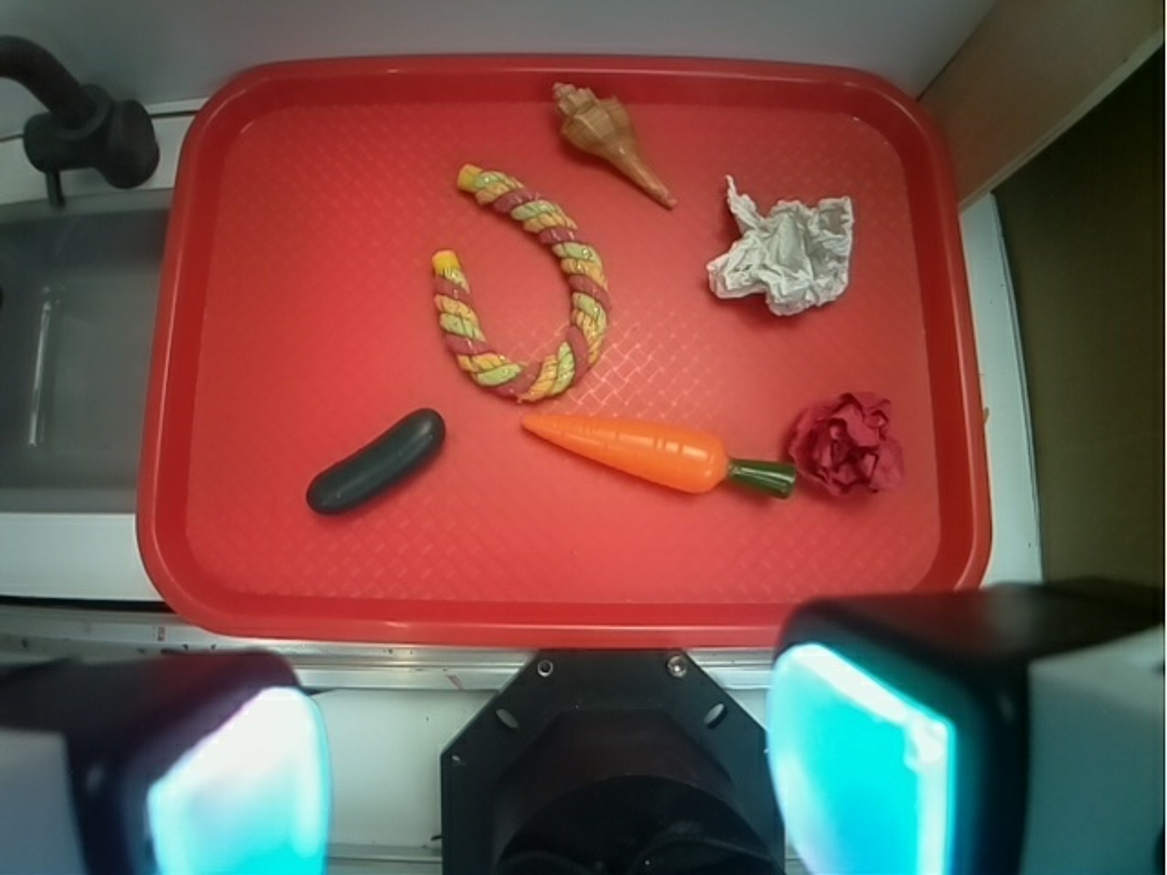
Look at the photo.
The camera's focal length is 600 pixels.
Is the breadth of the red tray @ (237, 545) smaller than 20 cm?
No
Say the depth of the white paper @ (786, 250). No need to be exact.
28 cm
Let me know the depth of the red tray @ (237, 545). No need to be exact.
27 cm
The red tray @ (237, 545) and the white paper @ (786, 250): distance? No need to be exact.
29 cm
